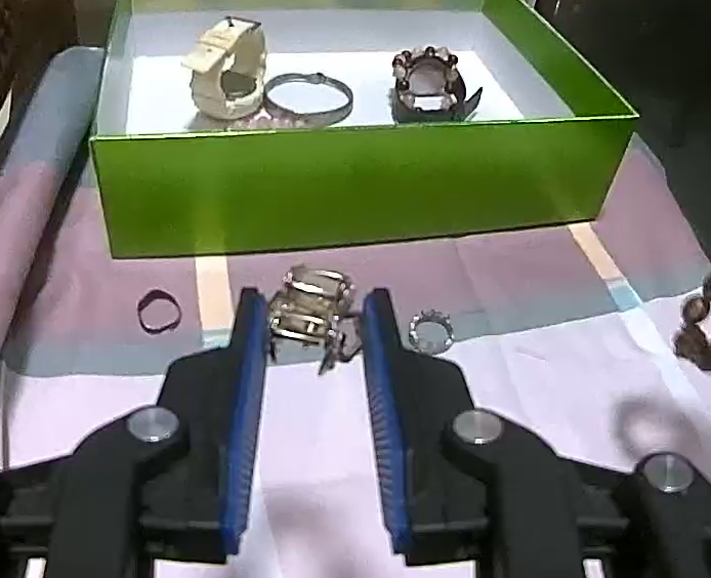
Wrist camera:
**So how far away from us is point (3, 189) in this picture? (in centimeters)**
About 26.2 cm.

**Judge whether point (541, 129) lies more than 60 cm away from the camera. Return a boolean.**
False

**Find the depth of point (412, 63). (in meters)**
About 0.399 m.

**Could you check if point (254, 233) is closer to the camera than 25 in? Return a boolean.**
True

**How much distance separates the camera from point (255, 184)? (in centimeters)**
About 27.3 cm.

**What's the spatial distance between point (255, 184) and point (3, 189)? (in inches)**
About 4.8 in.

